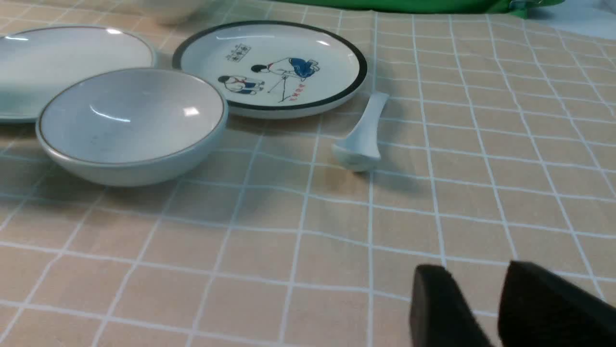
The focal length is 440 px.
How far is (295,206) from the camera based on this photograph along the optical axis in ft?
1.044

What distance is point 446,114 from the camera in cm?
42.7

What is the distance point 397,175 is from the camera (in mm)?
354

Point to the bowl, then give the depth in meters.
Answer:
[130, 120], 0.360 meters

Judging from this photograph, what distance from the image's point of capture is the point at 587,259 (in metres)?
0.302

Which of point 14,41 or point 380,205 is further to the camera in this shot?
point 14,41

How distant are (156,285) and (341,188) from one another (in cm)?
14.9

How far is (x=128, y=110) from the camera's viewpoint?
0.363 m

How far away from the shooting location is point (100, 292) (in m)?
0.255

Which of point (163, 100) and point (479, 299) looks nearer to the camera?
point (479, 299)

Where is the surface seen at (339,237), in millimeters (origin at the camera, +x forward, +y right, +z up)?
(299, 15, -39)

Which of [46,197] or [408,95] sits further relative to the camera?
[408,95]

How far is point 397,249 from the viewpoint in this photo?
0.968ft

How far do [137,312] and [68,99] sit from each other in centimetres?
18.0

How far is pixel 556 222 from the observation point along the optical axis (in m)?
0.328

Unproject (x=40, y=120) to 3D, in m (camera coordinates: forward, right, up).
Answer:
(0.298, -0.188, 0.041)

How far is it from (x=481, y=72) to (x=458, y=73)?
30 millimetres

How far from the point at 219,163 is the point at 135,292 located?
0.125 meters
